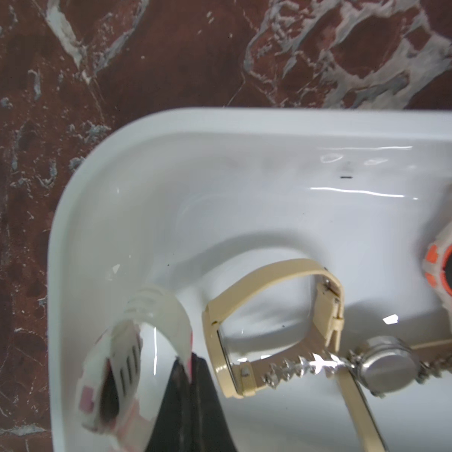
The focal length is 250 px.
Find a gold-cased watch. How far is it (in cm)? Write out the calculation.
Pixel: (240, 379)
Opposite edges: (249, 273), (293, 361)
Size in pixels = sqrt((293 - 249)^2 + (361 - 273)^2) = 98 px
Actual size: about 4.7 cm
Distance from the camera = focal length * actual size / size in pixels = 250 * 4.7 / 98 = 12.0 cm
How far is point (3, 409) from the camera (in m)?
0.201
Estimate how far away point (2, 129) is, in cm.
16.1
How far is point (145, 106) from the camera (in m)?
0.137
